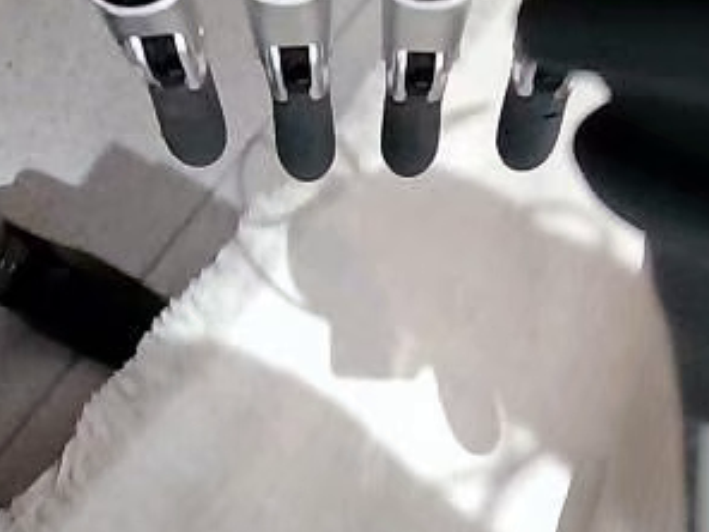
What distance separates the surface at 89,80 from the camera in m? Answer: 0.666
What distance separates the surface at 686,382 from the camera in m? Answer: 0.083
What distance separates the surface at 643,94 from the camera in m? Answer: 0.067
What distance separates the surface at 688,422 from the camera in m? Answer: 0.086
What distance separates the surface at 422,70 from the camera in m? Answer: 0.164
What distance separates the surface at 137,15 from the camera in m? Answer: 0.129
